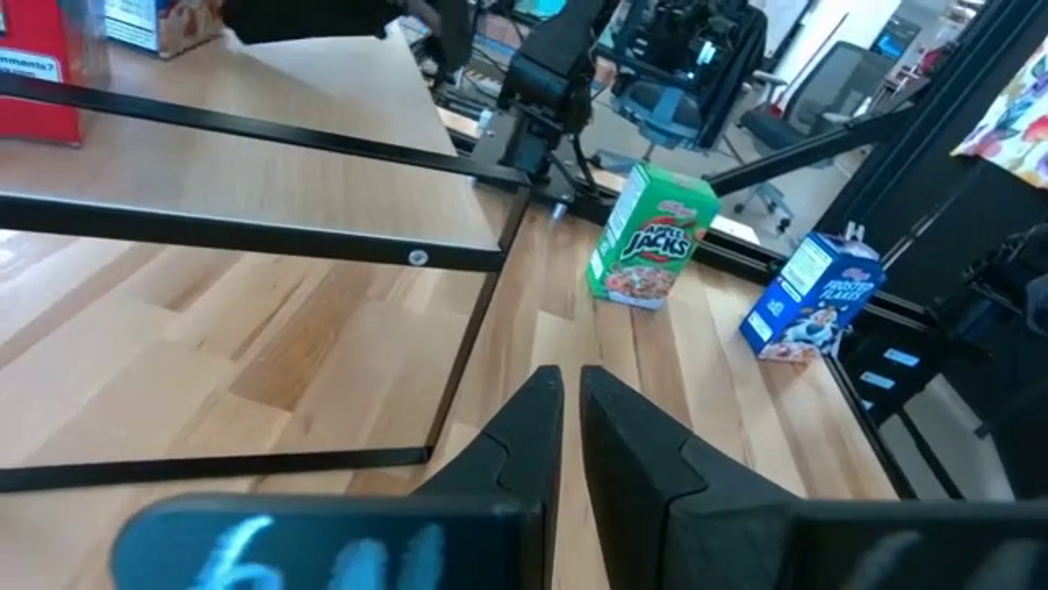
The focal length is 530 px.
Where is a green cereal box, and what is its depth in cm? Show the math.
Location: (667, 205)
Edge pixels: (619, 302), (682, 176)
Apparent span = √((682 - 619)² + (302 - 176)²) = 141 px
Actual span ≈ 12.8 cm
Depth = focal length · actual span / apparent span = 530 · 12.8 / 141 = 48.1 cm
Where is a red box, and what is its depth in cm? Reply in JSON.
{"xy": [53, 38], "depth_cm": 15.8}
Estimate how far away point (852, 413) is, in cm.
49.4
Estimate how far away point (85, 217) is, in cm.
16.0
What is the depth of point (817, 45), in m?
3.646
